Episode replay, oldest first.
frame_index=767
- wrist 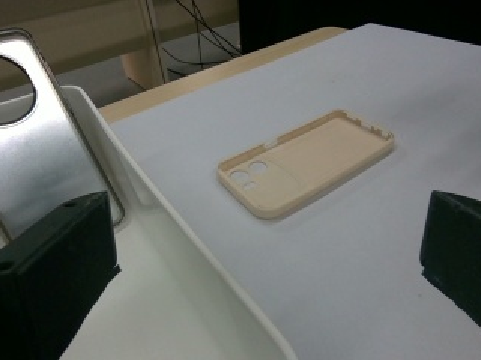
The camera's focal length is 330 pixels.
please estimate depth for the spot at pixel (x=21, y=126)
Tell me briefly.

Estimated at 23.8 cm.

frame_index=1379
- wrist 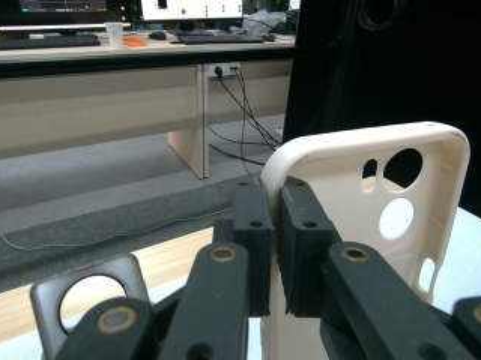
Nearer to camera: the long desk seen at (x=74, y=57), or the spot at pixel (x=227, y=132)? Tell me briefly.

That's the long desk seen at (x=74, y=57).

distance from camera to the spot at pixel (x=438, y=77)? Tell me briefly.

The spot at pixel (x=438, y=77) sits about 109.5 cm away.

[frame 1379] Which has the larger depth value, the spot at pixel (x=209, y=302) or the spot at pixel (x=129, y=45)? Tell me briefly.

It's the spot at pixel (x=129, y=45).

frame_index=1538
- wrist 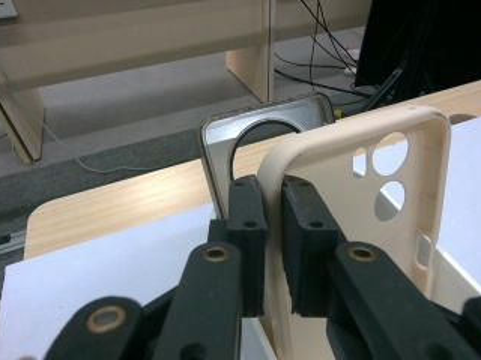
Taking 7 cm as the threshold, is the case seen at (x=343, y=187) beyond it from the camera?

Yep.

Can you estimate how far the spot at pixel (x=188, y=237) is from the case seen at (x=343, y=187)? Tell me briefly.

Around 17.3 cm.

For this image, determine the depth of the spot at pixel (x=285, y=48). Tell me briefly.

The depth is 233.0 cm.

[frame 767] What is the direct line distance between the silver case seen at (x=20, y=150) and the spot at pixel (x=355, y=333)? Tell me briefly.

I get 25.8 cm.

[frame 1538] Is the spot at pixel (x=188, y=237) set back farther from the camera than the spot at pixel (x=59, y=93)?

Nope.

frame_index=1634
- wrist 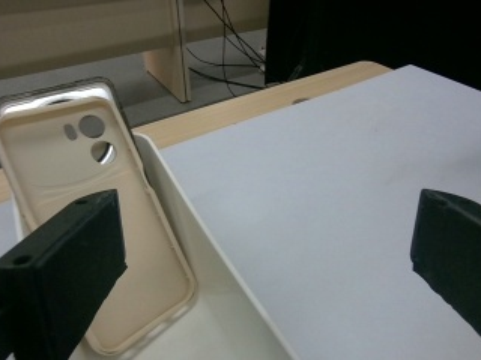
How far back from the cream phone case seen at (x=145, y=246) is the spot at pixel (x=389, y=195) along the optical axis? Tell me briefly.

About 10.3 cm further away.

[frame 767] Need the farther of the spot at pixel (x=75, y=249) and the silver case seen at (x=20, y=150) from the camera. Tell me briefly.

The more distant is the silver case seen at (x=20, y=150).

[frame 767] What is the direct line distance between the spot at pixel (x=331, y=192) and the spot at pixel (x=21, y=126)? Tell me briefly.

Close to 24.8 cm.

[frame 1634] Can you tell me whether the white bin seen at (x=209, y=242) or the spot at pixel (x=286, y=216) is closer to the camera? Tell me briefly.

The white bin seen at (x=209, y=242) is the nearer one.

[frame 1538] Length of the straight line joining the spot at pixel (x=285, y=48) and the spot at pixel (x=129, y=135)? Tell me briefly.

Around 131.5 cm, point to point.

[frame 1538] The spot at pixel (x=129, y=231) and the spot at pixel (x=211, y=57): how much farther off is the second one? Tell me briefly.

The spot at pixel (x=211, y=57) is 208.1 cm farther back.

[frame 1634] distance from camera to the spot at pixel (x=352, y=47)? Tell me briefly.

Looks like 136.8 cm.

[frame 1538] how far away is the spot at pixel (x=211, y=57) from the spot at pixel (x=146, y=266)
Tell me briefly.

The distance is about 232.5 cm.

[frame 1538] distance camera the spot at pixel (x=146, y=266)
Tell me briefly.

I'd say 26.6 cm.

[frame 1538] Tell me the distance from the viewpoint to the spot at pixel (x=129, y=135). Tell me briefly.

166.6 cm from the camera.

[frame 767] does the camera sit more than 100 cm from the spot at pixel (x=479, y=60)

Nope.

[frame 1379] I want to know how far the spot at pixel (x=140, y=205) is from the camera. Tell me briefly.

Maybe 171.3 cm.

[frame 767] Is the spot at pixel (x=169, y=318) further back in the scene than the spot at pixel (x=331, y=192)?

Nope.

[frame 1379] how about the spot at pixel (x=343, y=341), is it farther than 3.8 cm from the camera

Yep.

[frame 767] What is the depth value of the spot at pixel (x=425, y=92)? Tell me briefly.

The camera is 40.4 cm from the spot at pixel (x=425, y=92).

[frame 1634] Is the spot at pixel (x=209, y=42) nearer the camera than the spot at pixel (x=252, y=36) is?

Nope.

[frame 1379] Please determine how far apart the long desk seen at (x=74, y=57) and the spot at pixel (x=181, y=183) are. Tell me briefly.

That's roughly 105.3 cm.

